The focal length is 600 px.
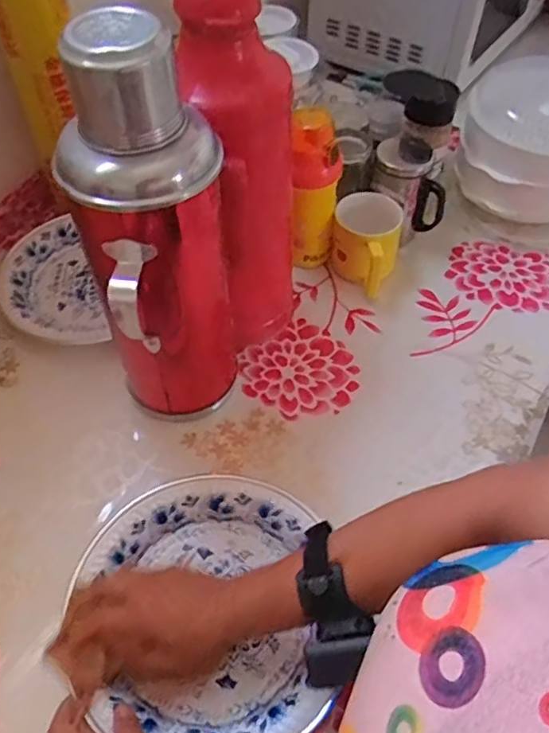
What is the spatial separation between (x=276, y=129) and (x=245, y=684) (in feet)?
1.61

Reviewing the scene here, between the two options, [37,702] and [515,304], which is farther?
[515,304]

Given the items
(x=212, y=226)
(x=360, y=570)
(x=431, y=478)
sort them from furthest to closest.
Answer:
(x=431, y=478)
(x=212, y=226)
(x=360, y=570)

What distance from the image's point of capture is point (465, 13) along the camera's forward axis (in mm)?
921

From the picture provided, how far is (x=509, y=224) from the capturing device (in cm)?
87.8

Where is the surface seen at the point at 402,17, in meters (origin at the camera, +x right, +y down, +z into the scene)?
(0.207, -0.561, 0.973)

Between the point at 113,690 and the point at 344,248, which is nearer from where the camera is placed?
the point at 113,690

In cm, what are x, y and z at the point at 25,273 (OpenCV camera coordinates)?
(-32.9, -12.3, 79.3)

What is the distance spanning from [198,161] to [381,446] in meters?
0.36

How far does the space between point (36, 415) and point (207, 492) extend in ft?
0.77

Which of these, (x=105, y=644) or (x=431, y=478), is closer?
(x=105, y=644)

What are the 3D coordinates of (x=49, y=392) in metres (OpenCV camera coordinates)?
(-0.263, 0.031, 0.700)

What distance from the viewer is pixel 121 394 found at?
694 millimetres

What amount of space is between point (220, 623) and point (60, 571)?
0.20 m

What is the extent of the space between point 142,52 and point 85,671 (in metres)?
0.45

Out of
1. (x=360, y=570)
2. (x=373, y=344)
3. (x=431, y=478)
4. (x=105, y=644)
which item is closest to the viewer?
(x=360, y=570)

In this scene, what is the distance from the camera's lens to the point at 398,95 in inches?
34.04

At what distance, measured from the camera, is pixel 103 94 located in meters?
0.40

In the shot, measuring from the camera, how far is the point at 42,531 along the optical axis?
0.59 metres

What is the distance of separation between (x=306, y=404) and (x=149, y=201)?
321 mm

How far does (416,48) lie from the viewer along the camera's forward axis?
3.277 feet

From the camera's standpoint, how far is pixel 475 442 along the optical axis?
654 millimetres

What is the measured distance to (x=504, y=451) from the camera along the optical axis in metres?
0.65
